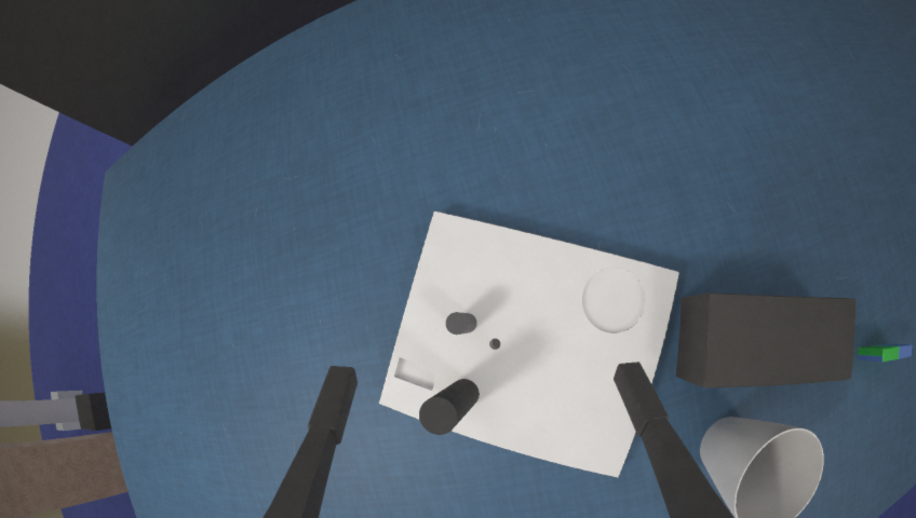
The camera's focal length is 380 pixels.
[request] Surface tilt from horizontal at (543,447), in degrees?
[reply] 0 degrees
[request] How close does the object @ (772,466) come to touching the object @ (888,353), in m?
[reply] 0.131 m
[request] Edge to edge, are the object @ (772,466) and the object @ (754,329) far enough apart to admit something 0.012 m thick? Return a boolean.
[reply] true
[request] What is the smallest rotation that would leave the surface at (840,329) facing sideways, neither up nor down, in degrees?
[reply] 90 degrees
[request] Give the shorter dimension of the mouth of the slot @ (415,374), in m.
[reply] 0.016 m
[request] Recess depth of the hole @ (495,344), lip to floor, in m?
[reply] 0.016 m
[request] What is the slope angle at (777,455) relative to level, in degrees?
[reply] 82 degrees
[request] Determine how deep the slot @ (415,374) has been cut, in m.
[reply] 0.006 m
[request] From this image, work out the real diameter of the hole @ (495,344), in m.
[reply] 0.008 m
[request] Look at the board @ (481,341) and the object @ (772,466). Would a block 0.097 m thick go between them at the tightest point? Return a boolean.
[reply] false
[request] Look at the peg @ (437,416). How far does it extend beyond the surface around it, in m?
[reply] 0.068 m
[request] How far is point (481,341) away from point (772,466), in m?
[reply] 0.244 m
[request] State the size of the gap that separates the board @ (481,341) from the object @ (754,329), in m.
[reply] 0.011 m
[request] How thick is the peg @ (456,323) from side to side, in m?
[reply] 0.014 m
